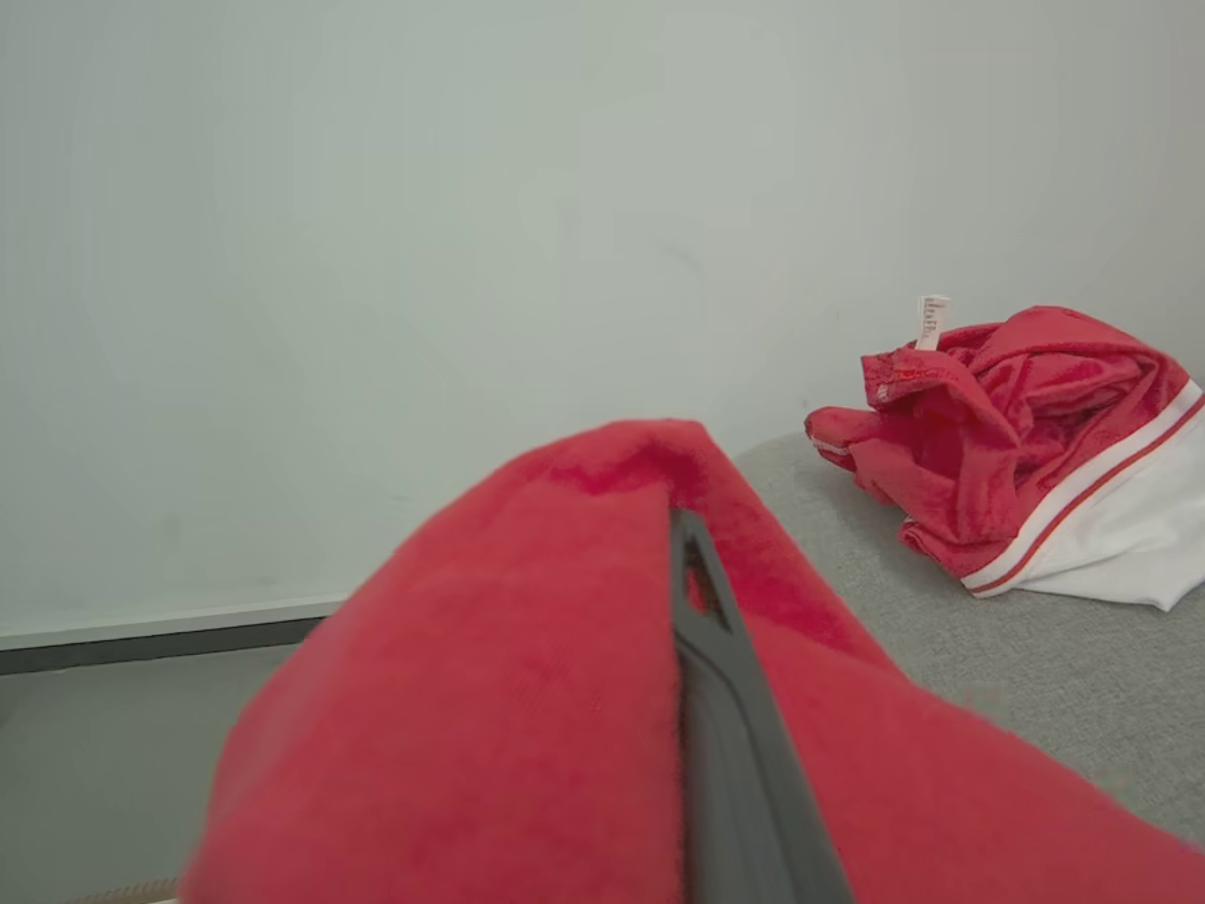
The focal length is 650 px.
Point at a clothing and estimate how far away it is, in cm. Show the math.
Pixel: (1055, 460)
Endpoints: (944, 566), (1165, 355)
Apparent size = √((1165 - 944)² + (566 - 355)²) = 306 px
Physical size ≈ 14.1 cm
Depth = focal length · physical size / apparent size = 650 · 14.1 / 306 = 30.0 cm
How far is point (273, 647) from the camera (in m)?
0.83
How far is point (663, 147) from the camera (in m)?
0.59
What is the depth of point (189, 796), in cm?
65.9
